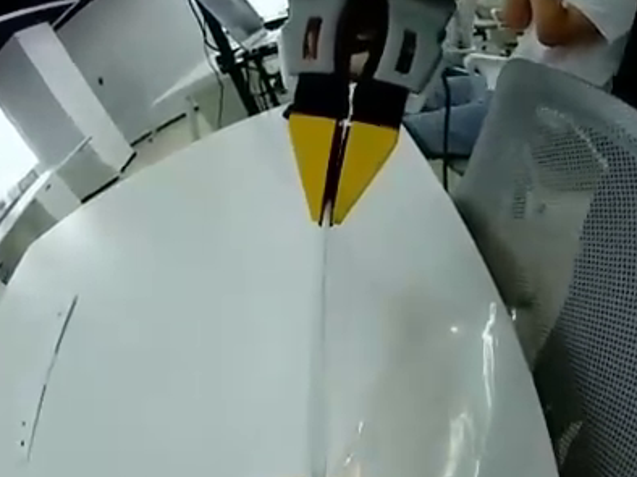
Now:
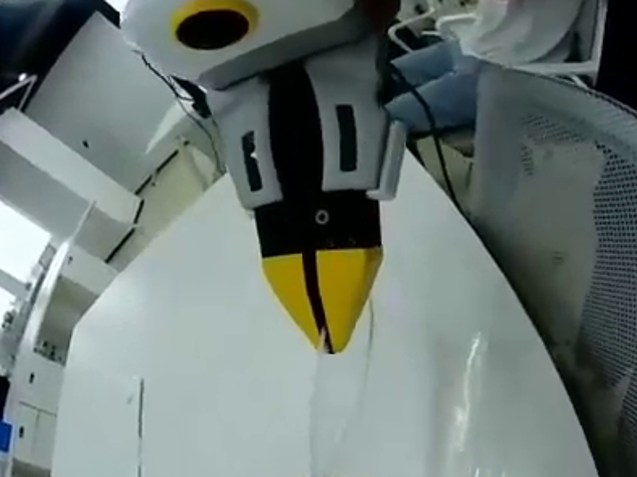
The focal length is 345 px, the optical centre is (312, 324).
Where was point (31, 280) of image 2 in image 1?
[6, 200]
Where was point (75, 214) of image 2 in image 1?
[67, 145]
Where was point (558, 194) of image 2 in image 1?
[555, 179]
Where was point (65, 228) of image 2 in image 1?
[53, 157]
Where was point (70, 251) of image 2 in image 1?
[50, 179]
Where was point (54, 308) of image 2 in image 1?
[17, 230]
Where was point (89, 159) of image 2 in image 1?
[99, 96]
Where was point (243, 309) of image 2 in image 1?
[197, 242]
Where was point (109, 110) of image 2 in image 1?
[134, 55]
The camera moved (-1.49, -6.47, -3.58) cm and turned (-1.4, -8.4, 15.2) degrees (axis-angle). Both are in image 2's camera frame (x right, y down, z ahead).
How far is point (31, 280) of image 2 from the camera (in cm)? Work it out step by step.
Match in image 1: (6, 200)
Lens distortion: too large to triangulate
Depth ~ 389.0 cm
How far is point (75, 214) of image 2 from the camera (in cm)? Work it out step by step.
Match in image 1: (67, 145)
Lens distortion: too large to triangulate
Depth ~ 330.9 cm
